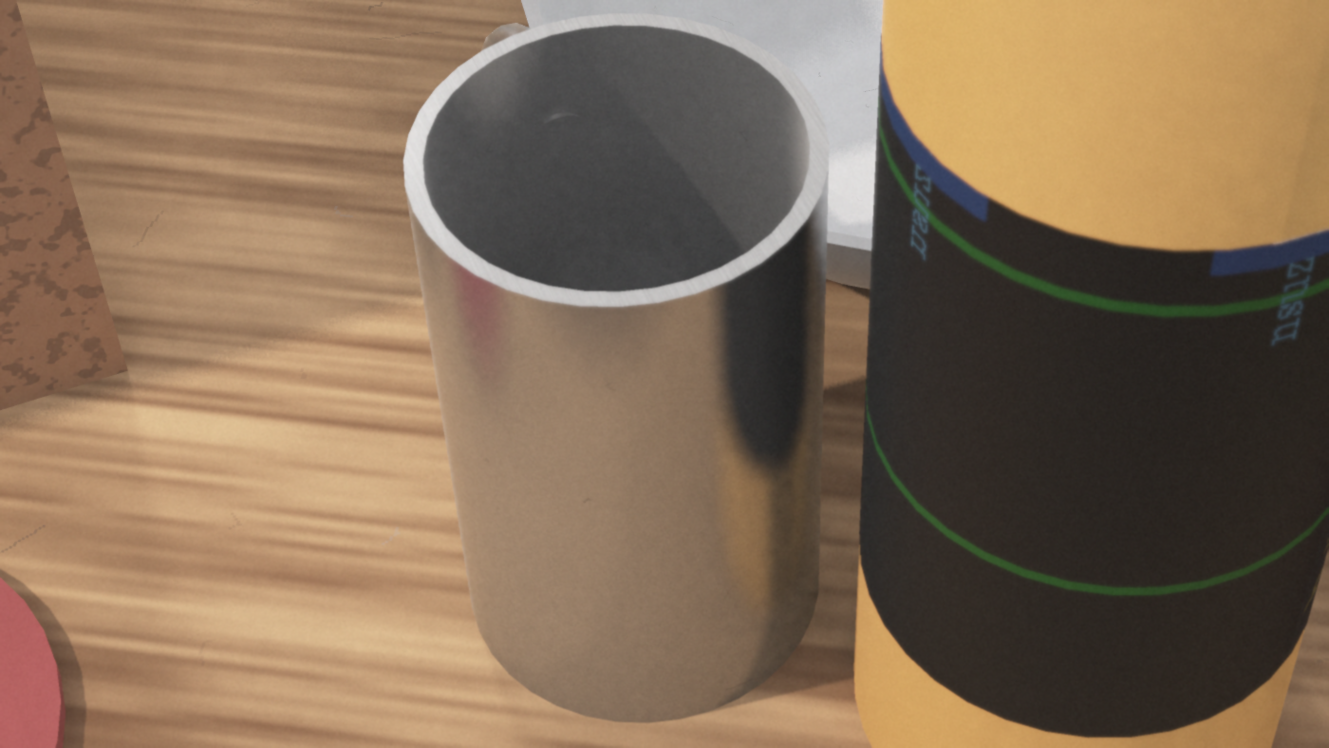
Is the gap between the camera and the surface at (1314,503) smaller than 20 centimeters? Write 1 for yes and 0 for no.
Answer:
0
If I drew a straight line from the surface at (535,674) to the mug at (638,401), how long would it be?
Answer:
Estimated: 8.4 centimeters.
The surface at (614,443) closer than 82 centimeters to the lens? Write 1 for yes and 0 for no.
Answer:
1
In the actual world, the surface at (79,384) is how far from the surface at (830,257)?
Answer:
Around 15.8 centimeters.
Does the mug at (638,401) sit beyond the 60 centimeters mark from the camera? Write 1 for yes and 0 for no.
Answer:
0
Which one is less deep in the scene, the surface at (79,384) or the surface at (981,559)?
Answer:
The surface at (981,559) is the nearer one.
